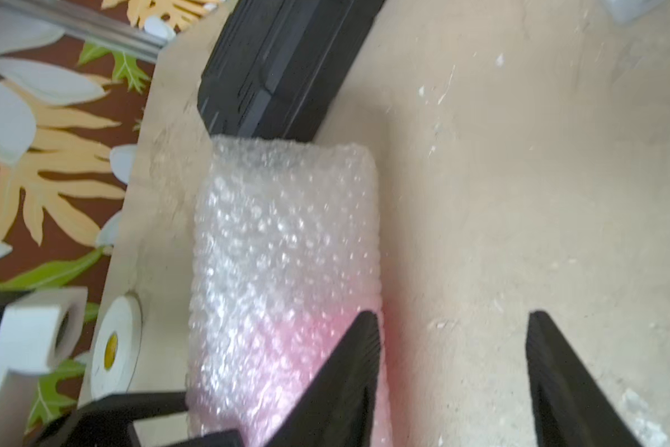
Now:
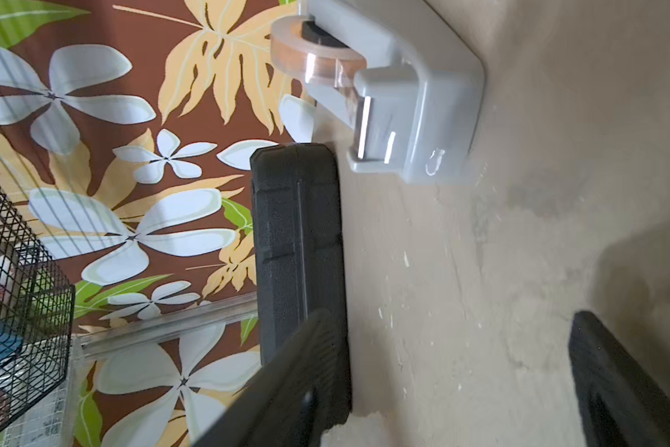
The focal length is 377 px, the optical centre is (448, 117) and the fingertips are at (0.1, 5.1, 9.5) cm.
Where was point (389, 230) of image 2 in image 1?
[483, 33]
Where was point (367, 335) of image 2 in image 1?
[368, 108]
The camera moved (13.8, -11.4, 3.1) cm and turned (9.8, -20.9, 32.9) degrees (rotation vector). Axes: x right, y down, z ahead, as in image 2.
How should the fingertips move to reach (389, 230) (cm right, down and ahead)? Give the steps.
In image 1: (483, 33)
Lens distortion: small
With the camera's turn undone = (483, 33) rotated by (-9.8, 20.9, -32.9) degrees = (584, 46)
Disparity in x = 584 - 389 = 195 px
Pixels from centre = 584 - 448 = 136 px
Depth = (focal length × move right - pixels from centre × move ahead) / disparity = (377 × 13.8 - 136 × 3.1) / 195 = (5202.6 - 421.6) / 195 = 4781 / 195 = 24.5 cm
Right of the camera ≈ -3.9 cm
Down from the camera ≈ 6.8 cm
Offset = (right, down, depth) - fingertips = (-3.9, 6.8, 24.5) - (0.1, 5.1, 9.5) = (-4.0, 1.7, 15.0) cm
Between the fingers? no
